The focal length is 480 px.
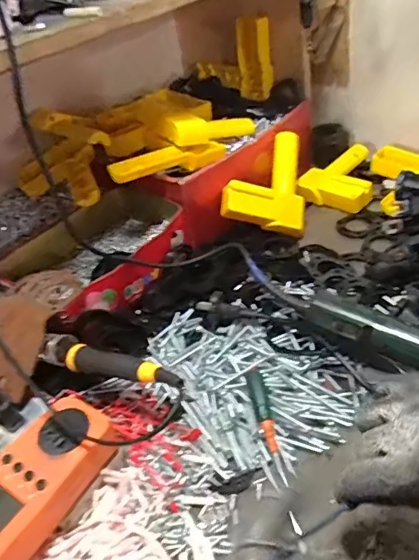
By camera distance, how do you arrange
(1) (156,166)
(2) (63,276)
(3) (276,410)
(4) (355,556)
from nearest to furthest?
(4) (355,556)
(3) (276,410)
(2) (63,276)
(1) (156,166)

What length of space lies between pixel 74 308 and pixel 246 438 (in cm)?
21.4

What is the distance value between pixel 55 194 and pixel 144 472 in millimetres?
426

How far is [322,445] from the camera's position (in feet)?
1.324

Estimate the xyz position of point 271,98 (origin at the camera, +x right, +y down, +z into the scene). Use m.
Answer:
(0.094, -0.277, 0.742)

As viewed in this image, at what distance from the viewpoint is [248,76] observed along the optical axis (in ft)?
2.502

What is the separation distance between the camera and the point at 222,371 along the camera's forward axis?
45.8 centimetres

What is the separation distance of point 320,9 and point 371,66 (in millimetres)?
109

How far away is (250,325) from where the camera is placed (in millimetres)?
486

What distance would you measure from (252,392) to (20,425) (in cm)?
21.3

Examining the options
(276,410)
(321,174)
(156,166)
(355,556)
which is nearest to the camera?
(355,556)

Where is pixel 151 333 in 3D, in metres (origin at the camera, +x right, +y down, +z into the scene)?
(-0.063, 0.058, 0.516)

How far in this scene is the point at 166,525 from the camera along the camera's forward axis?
0.367m

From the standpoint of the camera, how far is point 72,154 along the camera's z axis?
0.667 meters

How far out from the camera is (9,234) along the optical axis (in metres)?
0.623

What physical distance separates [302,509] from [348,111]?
61.7 cm

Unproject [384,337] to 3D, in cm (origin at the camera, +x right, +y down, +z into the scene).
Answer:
(15.9, 5.2, 43.6)

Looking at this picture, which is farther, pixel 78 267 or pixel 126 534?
pixel 78 267

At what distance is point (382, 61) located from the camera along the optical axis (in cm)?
68.2

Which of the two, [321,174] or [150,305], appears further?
[321,174]

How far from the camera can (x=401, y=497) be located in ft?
0.856

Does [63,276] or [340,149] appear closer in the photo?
[63,276]

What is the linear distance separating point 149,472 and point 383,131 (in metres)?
0.613
